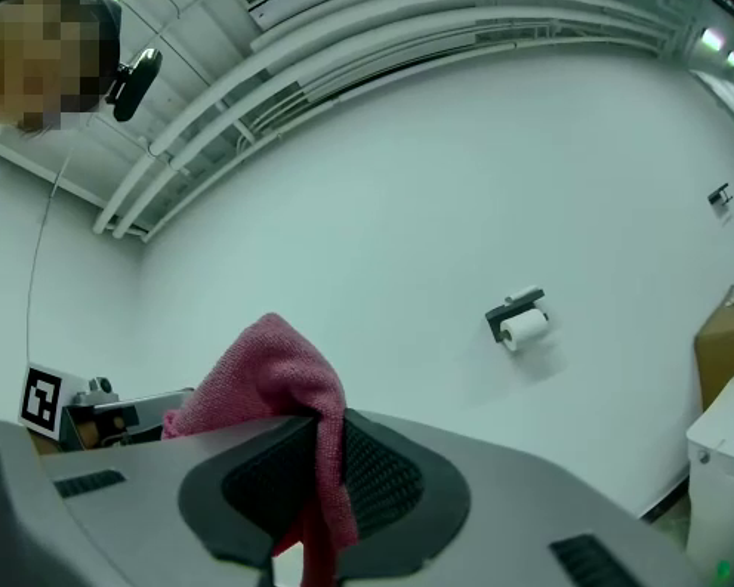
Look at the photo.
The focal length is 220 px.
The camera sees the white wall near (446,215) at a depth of 82.5 cm.
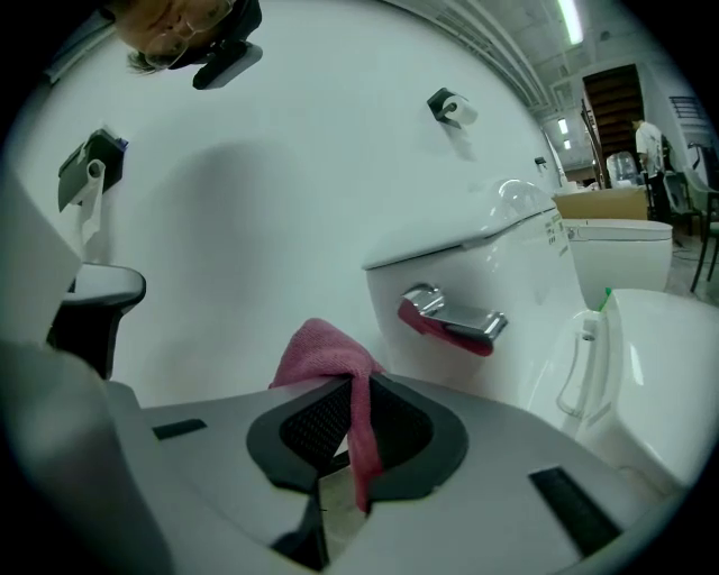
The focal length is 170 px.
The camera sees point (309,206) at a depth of 31.8 cm.
